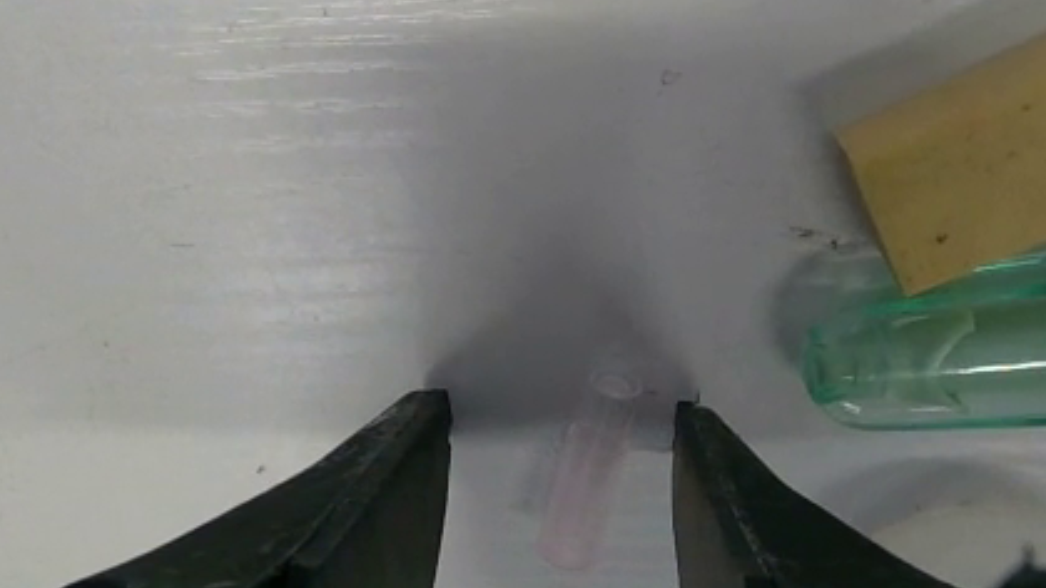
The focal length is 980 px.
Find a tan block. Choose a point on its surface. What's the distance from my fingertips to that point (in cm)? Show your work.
Where the fingertips would meet: at (552, 422), depth: about 14.9 cm
Tan block: at (1009, 155), depth: about 11.9 cm
Forward = object depth - fingertip depth = 11.9 - 14.9 = -3.0 cm
Right of the fingertips: about 5.7 cm
Down from the fingertips: about -3.6 cm
Total distance = sqrt(forward^2 + right^2 + down^2) = sqrt((-3.0)^2 + 5.7^2 + (-3.6)^2) = 7.4 cm
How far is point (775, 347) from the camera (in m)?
0.145
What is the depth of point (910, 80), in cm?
12.6
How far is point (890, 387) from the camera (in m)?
0.136
